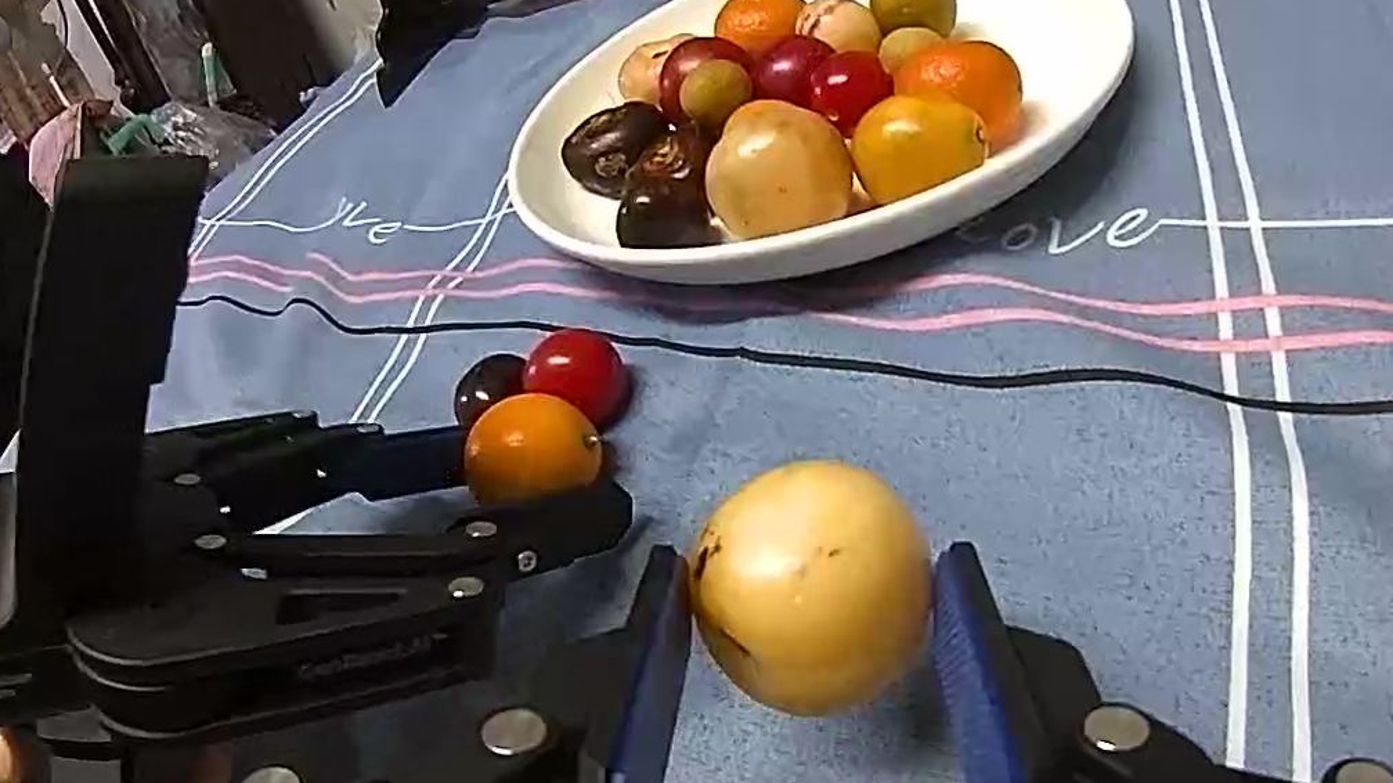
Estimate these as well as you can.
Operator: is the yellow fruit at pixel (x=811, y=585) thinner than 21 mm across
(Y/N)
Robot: N
